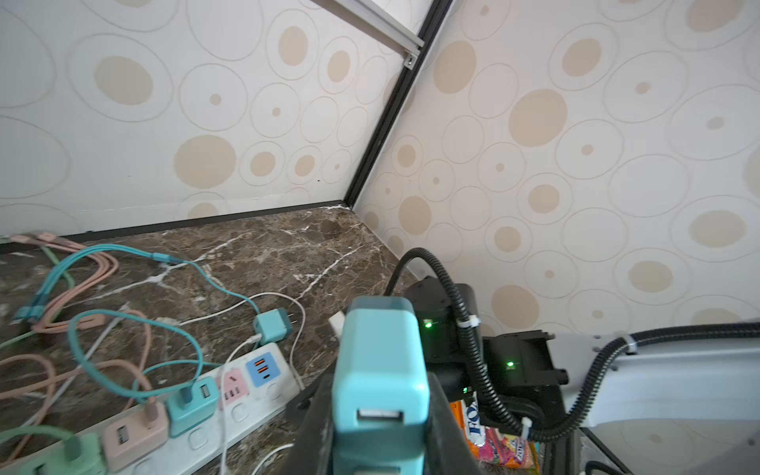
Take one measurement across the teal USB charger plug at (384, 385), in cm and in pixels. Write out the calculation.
True size ≈ 2.5 cm
Edge pixels: (332, 385), (428, 385)
Size in the image = 428 - 332 = 96 px
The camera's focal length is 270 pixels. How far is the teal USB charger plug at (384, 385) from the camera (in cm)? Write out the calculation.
Distance = focal length * true size / size in the image = 270 * 2.5 / 96 = 7.0 cm
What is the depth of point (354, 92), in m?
0.624
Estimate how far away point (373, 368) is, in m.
0.071
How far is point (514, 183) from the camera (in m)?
0.601
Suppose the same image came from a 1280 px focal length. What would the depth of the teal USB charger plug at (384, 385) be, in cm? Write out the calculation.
Distance = focal length * true size / size in the image = 1280 * 2.5 / 96 = 33.3 cm
